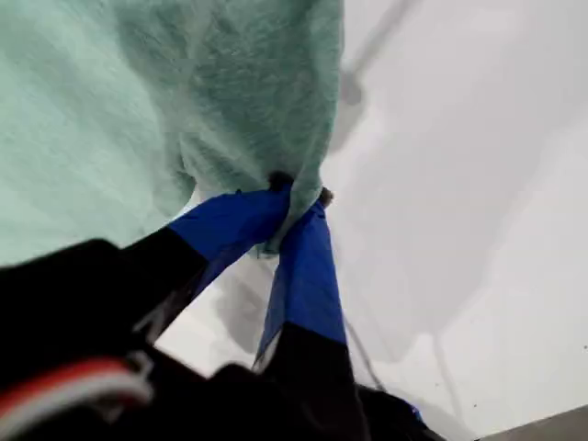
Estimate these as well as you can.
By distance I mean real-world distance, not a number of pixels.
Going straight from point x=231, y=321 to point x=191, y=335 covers 44 millimetres.
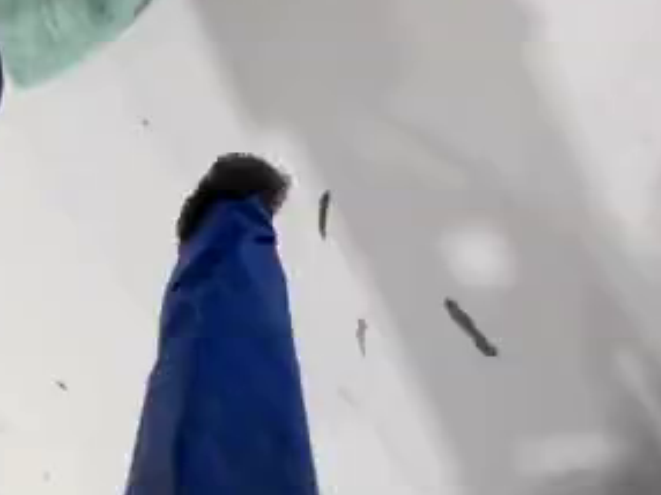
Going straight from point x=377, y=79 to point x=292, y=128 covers 23 millimetres.
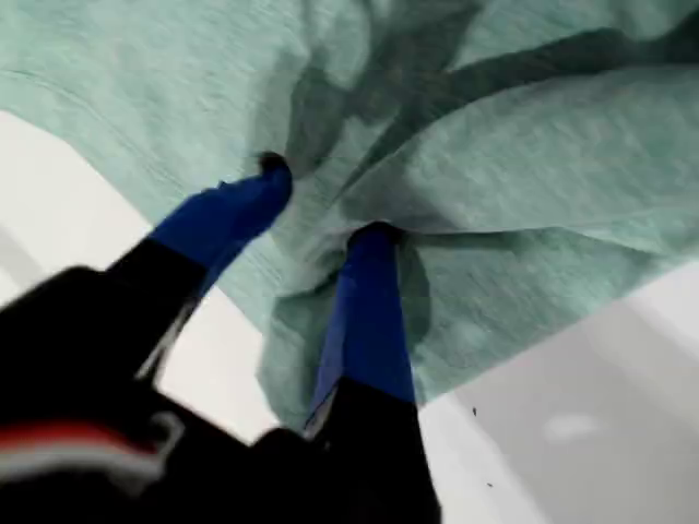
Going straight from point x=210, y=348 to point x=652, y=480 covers 166 millimetres.
